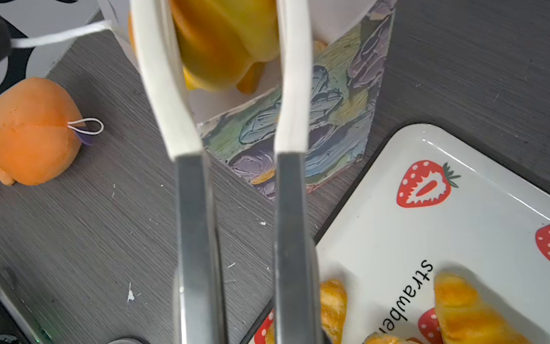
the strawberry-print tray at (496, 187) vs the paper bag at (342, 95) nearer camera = the paper bag
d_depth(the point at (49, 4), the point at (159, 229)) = 9.7 centimeters
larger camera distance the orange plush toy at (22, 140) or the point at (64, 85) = the point at (64, 85)
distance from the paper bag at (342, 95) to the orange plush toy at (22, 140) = 37.6 centimeters
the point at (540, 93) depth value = 38.2 centimeters
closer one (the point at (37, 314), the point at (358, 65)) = the point at (358, 65)
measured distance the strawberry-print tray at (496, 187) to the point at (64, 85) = 58.1 centimeters
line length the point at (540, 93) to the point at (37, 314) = 64.2 centimeters
